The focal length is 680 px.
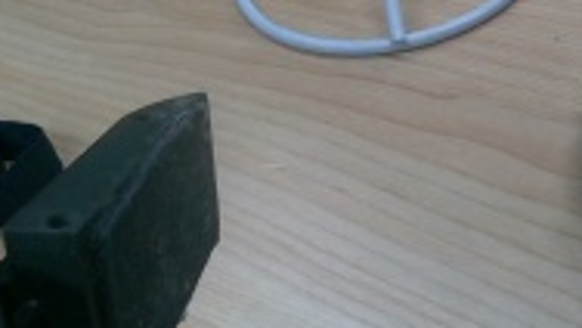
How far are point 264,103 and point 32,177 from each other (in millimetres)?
80

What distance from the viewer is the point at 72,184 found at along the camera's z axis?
77 millimetres

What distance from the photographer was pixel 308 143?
0.23m

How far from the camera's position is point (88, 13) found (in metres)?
0.31

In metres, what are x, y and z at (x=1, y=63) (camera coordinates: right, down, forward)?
(-0.120, -0.044, 0.307)

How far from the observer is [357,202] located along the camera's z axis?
210 millimetres

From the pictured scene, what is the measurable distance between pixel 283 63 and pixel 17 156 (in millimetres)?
98

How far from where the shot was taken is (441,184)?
0.672ft

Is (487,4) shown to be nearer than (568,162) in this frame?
No

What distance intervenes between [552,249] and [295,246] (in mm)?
75

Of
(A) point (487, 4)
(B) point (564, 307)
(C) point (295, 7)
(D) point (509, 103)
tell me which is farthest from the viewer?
(C) point (295, 7)

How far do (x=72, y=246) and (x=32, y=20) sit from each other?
0.28 m

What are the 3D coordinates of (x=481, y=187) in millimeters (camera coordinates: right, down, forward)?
(58, 7, 200)

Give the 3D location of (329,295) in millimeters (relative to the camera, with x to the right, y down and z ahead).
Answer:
(12, 37, 194)

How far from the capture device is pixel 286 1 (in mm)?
282

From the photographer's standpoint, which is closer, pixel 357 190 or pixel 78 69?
pixel 357 190

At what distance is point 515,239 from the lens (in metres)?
0.19

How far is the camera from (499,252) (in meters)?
0.18

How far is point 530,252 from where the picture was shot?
0.598 ft

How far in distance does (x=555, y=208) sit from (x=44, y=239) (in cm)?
15.5

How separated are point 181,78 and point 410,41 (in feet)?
0.30

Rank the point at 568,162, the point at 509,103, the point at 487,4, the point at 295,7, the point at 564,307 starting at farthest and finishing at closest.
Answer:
1. the point at 295,7
2. the point at 487,4
3. the point at 509,103
4. the point at 568,162
5. the point at 564,307

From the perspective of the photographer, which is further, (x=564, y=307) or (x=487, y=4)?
(x=487, y=4)
